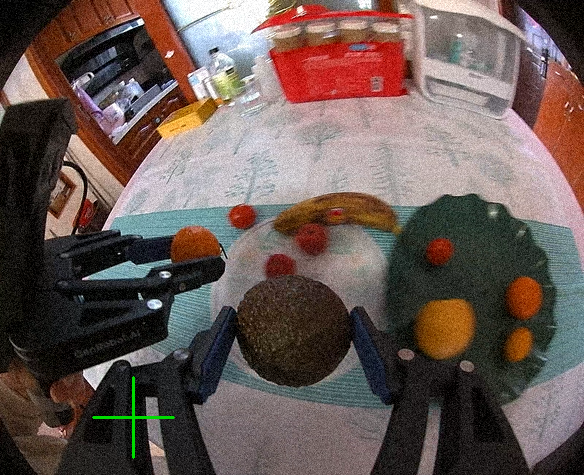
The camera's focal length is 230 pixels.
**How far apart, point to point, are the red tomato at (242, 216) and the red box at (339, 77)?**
About 377 mm.

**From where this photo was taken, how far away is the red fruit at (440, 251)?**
About 187 mm.

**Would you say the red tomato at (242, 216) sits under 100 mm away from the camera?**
No.

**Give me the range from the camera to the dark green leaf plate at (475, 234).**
About 198 mm.

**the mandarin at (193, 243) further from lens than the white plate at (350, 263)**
No.

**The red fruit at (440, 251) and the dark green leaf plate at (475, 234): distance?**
About 72 mm.

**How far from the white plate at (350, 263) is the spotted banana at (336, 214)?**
About 57 mm.

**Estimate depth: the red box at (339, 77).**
About 363 mm.

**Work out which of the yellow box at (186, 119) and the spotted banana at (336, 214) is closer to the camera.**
The spotted banana.

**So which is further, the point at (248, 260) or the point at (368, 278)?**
The point at (248, 260).

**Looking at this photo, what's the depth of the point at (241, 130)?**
About 442 mm.

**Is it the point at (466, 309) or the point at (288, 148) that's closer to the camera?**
The point at (466, 309).

